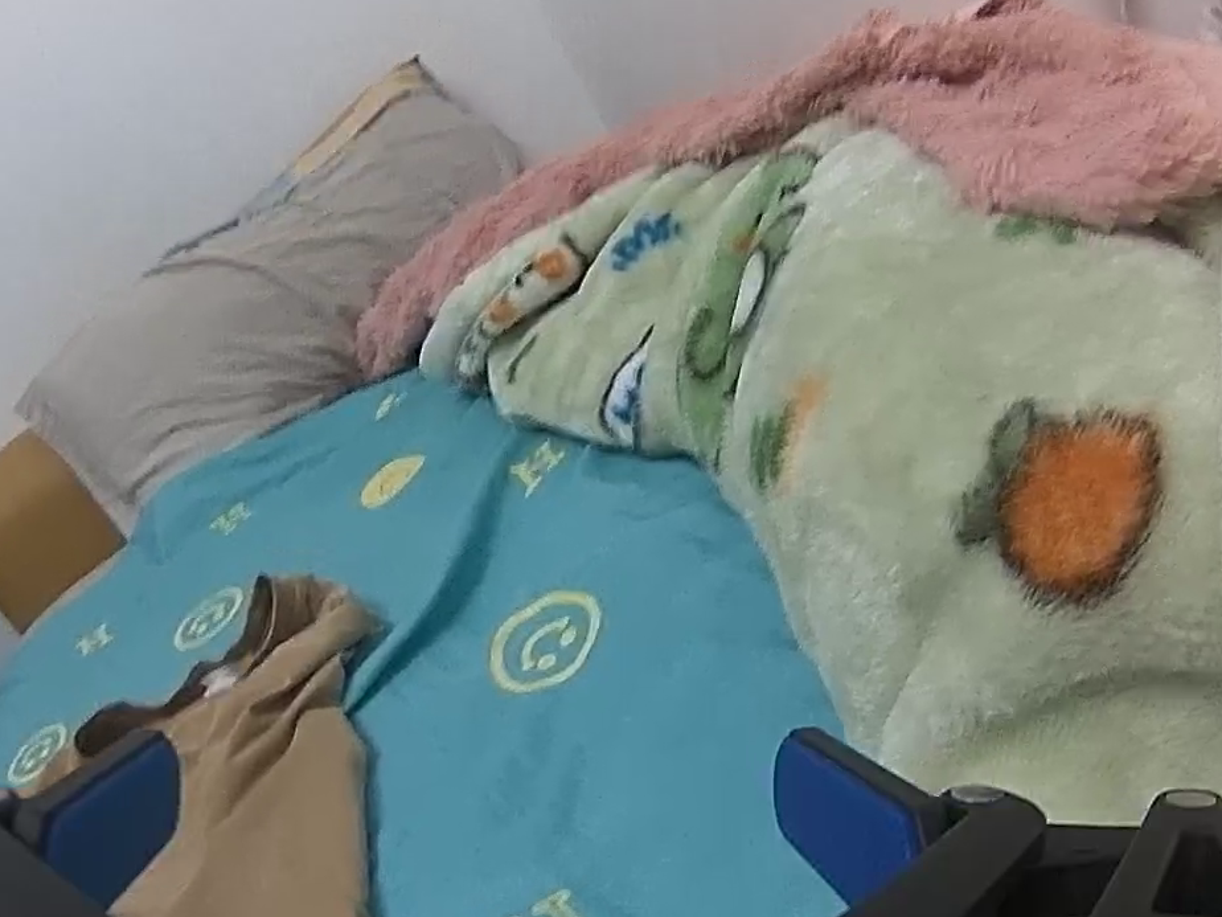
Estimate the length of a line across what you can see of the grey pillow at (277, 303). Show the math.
Real size ≈ 67.4 cm
Opposite edges: (70, 465), (497, 132)
Size in the image = √((497 - 70)² + (465 - 132)²) = 541 px
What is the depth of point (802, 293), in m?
0.367
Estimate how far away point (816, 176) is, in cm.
45.0
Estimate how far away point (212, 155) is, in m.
1.242
